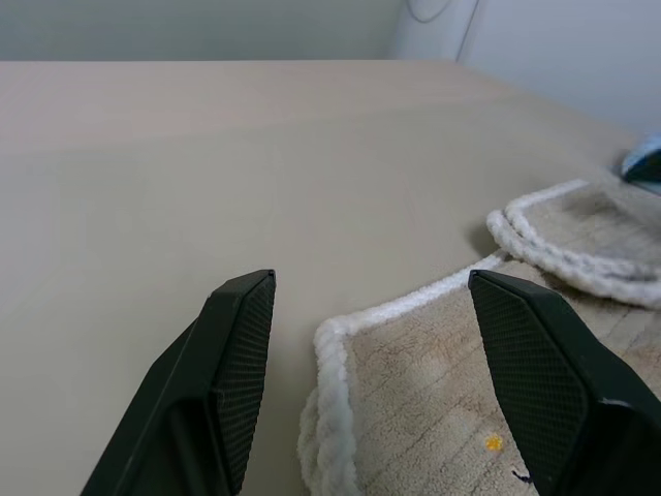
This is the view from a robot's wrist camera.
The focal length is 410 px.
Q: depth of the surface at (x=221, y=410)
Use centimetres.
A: ~6 centimeters
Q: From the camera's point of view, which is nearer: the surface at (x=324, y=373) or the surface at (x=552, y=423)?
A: the surface at (x=552, y=423)
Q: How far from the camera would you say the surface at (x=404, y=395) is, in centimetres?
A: ~15 centimeters
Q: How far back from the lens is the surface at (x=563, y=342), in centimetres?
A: ~7 centimeters
